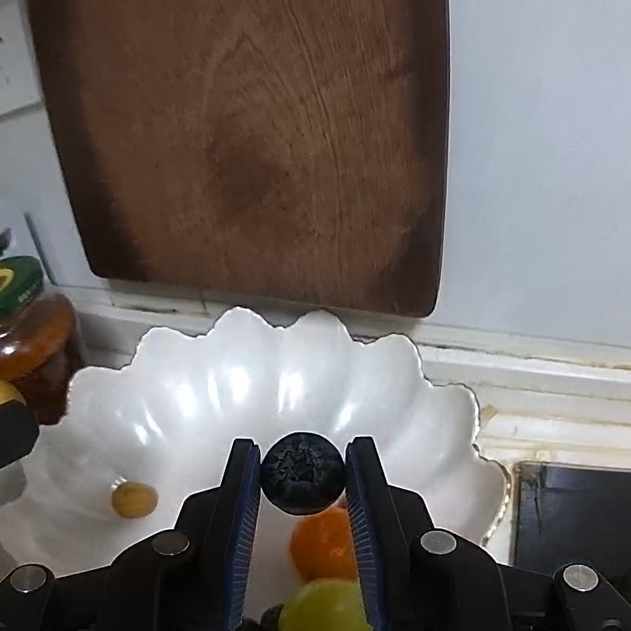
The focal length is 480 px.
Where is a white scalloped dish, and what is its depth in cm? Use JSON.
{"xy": [218, 387], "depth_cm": 34.1}
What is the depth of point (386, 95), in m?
0.214
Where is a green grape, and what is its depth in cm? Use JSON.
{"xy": [324, 624], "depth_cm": 18.0}
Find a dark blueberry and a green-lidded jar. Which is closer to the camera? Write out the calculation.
Dark blueberry: at (301, 470), depth: about 11.4 cm
Green-lidded jar: at (16, 325), depth: about 27.1 cm
Comparison: 11.4 < 27.1
Closer: dark blueberry
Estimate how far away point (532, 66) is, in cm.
20.5
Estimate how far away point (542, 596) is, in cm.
6.1
